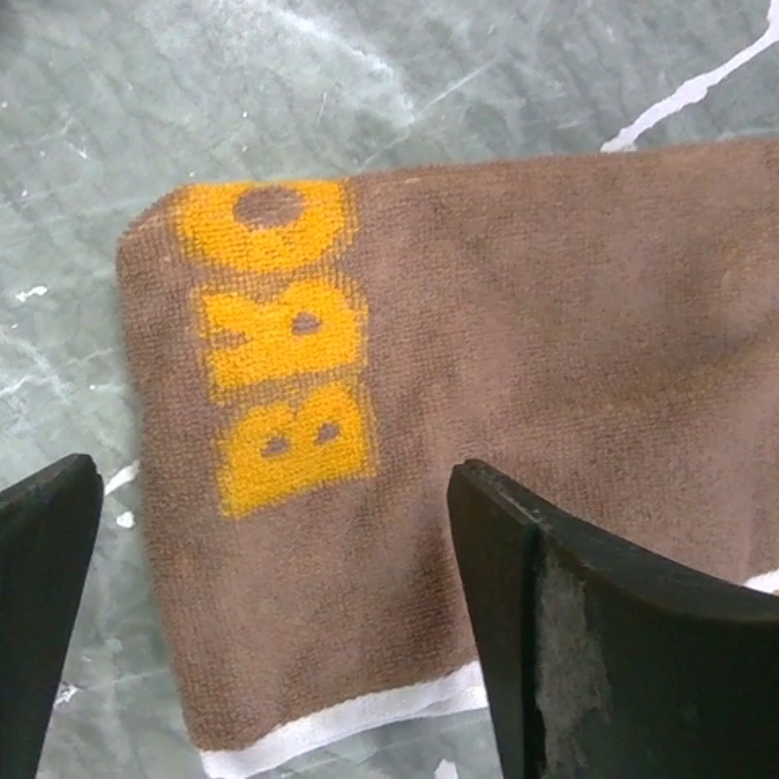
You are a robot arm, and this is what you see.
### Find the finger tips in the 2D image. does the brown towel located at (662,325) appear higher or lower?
Higher.

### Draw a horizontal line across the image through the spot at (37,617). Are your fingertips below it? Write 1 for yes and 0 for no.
0.

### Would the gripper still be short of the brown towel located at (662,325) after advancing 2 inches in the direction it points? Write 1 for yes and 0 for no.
0

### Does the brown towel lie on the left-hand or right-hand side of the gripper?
Right.

